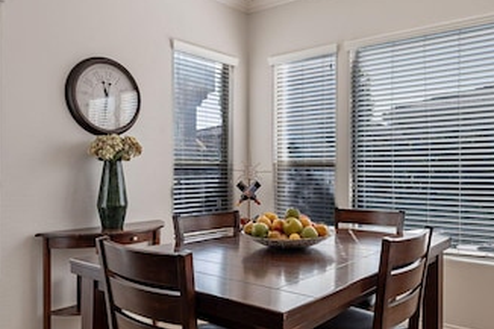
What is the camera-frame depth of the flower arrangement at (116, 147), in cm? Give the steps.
Edge pixels: (90, 147), (142, 148)
Physical size parallel to the image plane ≈ 35.0 cm
Size in the image = √((142 − 90)² + (148 − 147)²) = 52 px
Focal length ≈ 470 px
Depth = focal length × physical size ÷ size in the image = 470 × 35.0 ÷ 52 = 316.3 cm
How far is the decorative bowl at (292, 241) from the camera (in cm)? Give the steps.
Edge pixels: (251, 238), (326, 238)
Physical size parallel to the image plane ≈ 32.7 cm
Size in the image = 326 − 251 = 75 px
Depth = focal length × physical size ÷ size in the image = 470 × 32.7 ÷ 75 = 204.9 cm
